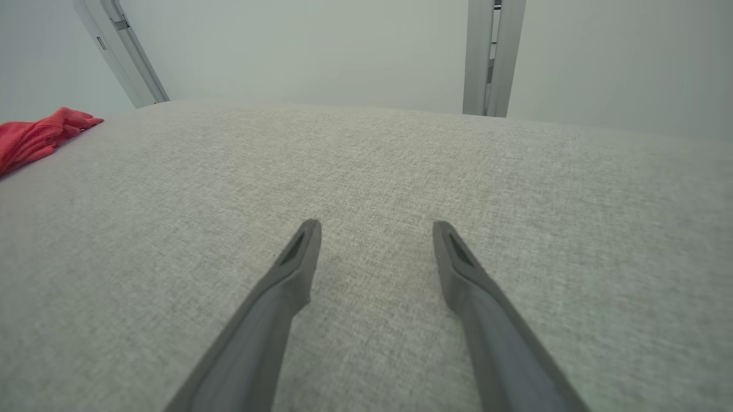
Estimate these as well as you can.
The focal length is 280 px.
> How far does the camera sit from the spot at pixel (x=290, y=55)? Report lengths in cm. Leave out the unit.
60.7
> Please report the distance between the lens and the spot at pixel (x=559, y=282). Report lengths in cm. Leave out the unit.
9.1
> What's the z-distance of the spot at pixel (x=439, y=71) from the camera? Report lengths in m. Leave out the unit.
0.488
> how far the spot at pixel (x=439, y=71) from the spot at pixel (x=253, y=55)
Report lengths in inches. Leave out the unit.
17.2
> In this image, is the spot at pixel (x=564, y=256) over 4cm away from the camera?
Yep.
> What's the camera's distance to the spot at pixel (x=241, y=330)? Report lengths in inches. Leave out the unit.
2.5
